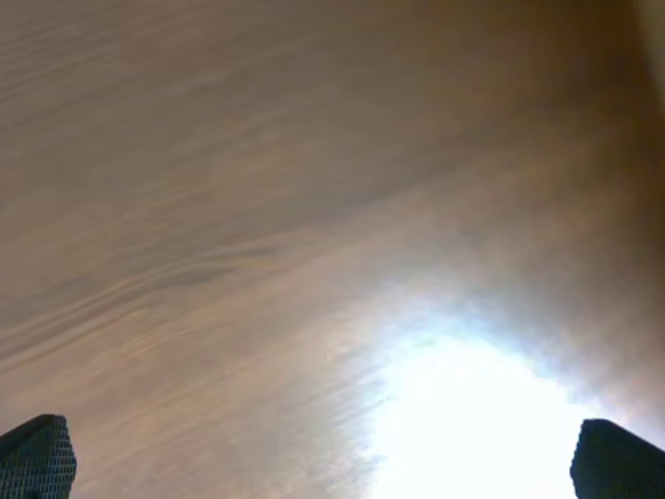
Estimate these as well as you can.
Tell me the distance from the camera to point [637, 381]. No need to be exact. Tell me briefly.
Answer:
In camera coordinates, point [637, 381] has a depth of 495 millimetres.
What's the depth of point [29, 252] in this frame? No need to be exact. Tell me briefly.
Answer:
Measured from the camera, point [29, 252] is 360 millimetres away.
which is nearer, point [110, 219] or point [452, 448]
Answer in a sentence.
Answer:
When point [110, 219] and point [452, 448] are compared by distance to the camera, the closer is point [110, 219].
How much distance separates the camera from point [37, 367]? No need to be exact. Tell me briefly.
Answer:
Looking through the camera, point [37, 367] is about 366 millimetres away.
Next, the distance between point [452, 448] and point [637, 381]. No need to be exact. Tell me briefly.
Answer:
The Euclidean distance from point [452, 448] to point [637, 381] measures 197 millimetres.
